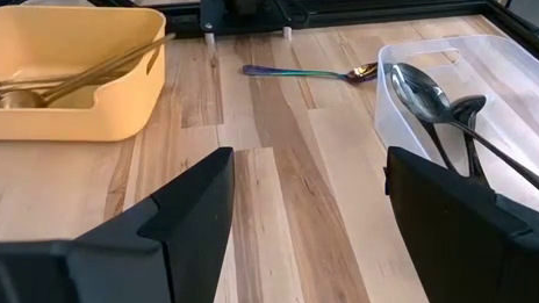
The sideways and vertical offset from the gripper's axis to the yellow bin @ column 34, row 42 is 11.3 in to the left and 1.4 in down.
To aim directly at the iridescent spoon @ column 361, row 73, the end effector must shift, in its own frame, down.
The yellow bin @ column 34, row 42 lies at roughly 16.5 in from the camera.
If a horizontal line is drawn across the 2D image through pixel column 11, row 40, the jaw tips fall below it.
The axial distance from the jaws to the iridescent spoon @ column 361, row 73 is 13.2 in.
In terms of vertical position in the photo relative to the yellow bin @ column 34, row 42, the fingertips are further down.
